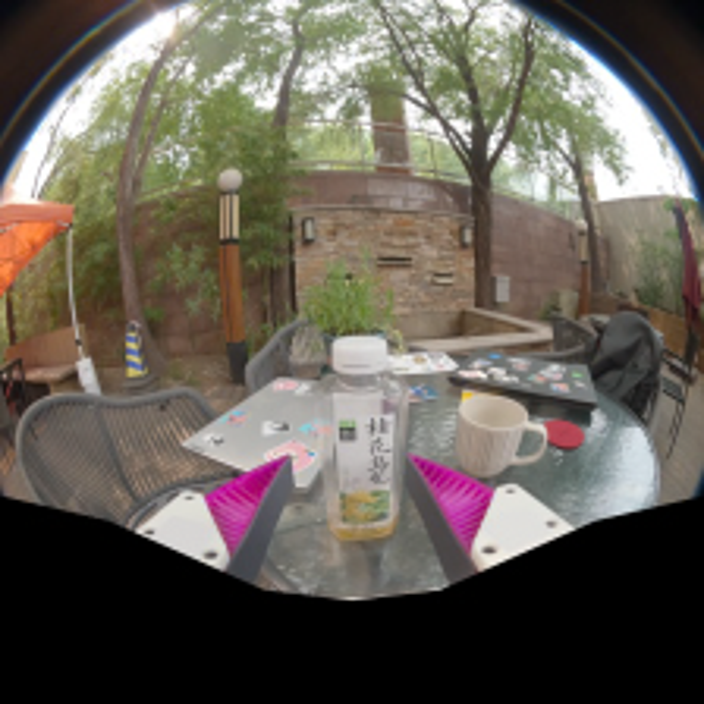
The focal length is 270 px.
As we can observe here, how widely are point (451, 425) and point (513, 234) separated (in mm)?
4207

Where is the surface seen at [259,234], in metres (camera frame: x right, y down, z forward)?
(-0.931, -1.146, 2.425)

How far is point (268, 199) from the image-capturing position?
7.949 feet

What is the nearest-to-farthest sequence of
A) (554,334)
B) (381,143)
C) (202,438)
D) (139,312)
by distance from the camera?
(202,438) < (554,334) < (139,312) < (381,143)

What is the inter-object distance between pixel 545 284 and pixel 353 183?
11.422ft

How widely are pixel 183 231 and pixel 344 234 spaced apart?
1.921 m

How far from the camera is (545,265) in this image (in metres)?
3.643

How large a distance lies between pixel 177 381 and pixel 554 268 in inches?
225.77

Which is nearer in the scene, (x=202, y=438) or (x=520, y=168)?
(x=202, y=438)

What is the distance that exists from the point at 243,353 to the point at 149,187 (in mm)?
2459

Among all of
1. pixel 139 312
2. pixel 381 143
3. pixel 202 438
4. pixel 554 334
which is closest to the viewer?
pixel 202 438

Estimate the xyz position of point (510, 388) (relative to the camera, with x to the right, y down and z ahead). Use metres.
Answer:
(0.335, 0.080, 0.514)

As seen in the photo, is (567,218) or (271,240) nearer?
(271,240)

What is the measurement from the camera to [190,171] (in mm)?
2108

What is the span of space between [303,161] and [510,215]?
3112 millimetres

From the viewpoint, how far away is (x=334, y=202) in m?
3.078

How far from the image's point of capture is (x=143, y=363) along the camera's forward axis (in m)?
2.010

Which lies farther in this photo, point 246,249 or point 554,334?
point 246,249

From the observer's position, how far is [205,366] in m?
2.738

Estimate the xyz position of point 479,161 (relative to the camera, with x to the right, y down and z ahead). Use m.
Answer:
(1.774, -2.665, 2.866)

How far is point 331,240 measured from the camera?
3135mm

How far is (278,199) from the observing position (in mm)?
2441

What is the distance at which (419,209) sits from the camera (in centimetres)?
326.3
